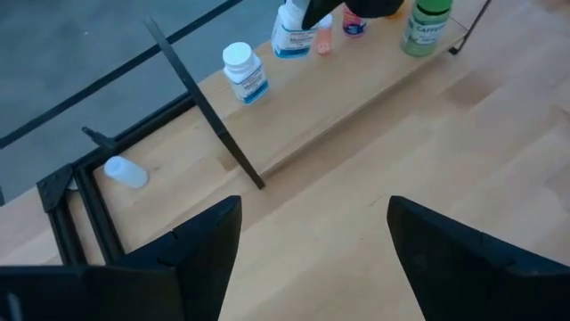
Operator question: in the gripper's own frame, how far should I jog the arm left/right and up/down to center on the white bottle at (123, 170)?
left 25.2cm, then down 9.8cm
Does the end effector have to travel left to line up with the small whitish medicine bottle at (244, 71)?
yep
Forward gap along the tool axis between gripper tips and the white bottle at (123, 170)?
approx. 29.4cm
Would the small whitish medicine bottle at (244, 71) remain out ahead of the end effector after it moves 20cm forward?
yep
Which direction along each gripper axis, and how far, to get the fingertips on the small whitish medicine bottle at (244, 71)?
left 6.9cm, then up 3.9cm, then forward 30.7cm
